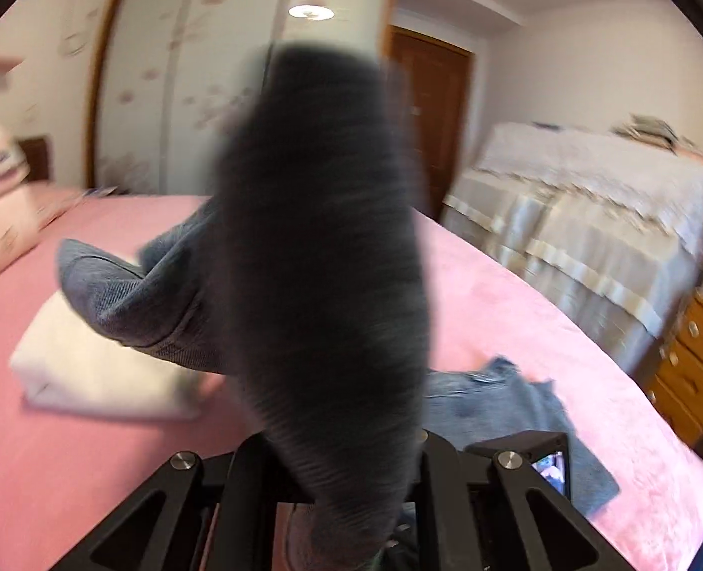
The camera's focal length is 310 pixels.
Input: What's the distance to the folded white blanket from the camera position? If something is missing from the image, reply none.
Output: 0.229m
